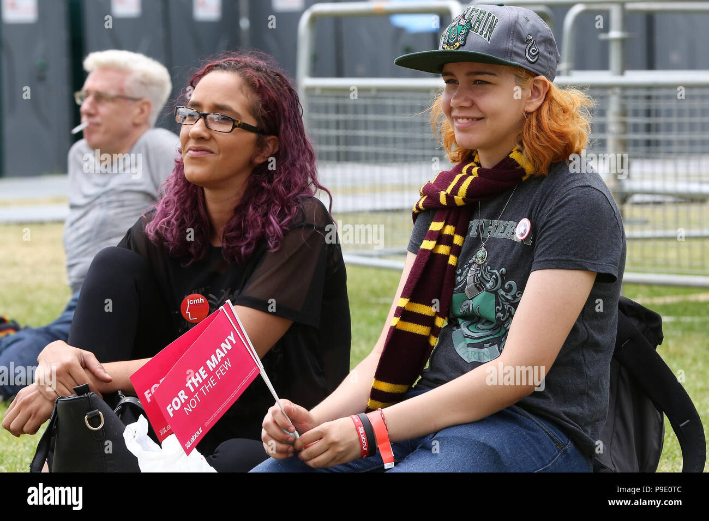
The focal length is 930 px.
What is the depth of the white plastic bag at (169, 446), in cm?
231.8
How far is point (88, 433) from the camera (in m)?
2.32
